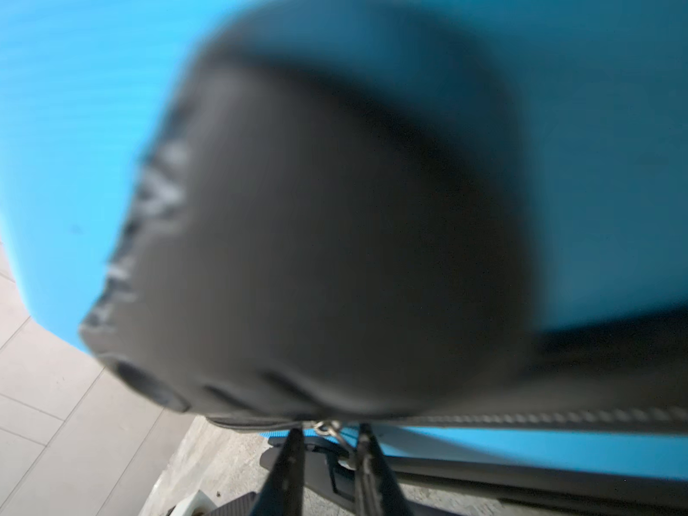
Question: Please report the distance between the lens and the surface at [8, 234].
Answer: 2.7 inches

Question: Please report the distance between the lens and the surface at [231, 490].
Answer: 10.9 inches

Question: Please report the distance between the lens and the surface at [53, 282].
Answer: 2.8 inches

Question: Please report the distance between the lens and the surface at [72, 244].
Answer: 2.4 inches

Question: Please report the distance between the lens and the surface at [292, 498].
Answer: 2.4 inches

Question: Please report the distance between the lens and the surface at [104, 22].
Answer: 1.6 inches

